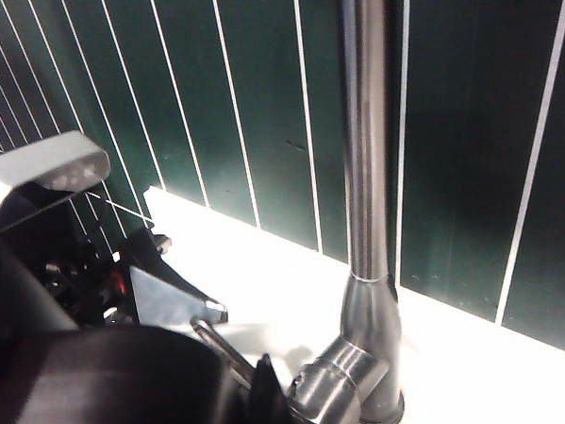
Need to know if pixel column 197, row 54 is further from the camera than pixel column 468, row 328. Yes
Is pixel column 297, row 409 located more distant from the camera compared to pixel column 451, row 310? No
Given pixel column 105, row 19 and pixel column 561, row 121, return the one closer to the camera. Pixel column 561, row 121 is closer.
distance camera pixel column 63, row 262 Its depth is about 10.2 inches.
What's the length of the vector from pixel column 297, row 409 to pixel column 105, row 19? About 15.7 inches.
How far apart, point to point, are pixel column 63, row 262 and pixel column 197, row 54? Approximately 8.1 inches.
